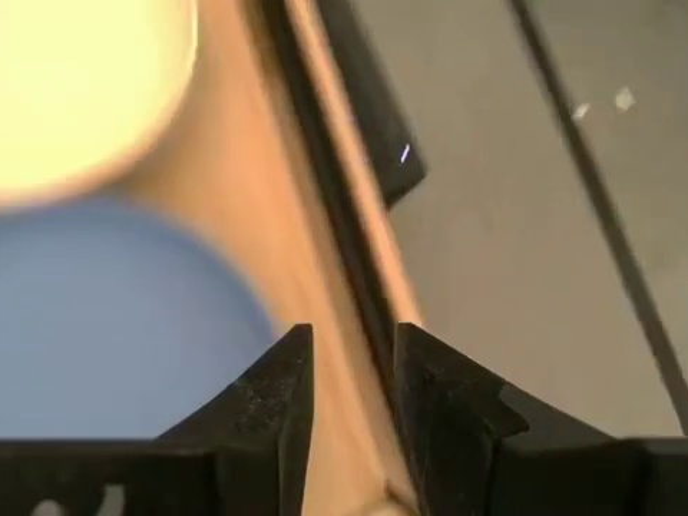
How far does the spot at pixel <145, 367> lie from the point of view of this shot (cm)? approximately 21.1 cm
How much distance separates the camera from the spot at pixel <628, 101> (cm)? approximately 158.1 cm
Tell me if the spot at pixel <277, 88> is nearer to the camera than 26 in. yes
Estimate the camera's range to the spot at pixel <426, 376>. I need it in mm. approximately 84 mm
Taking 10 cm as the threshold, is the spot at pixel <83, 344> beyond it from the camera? yes
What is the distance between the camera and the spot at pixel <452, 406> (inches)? approximately 2.9 in
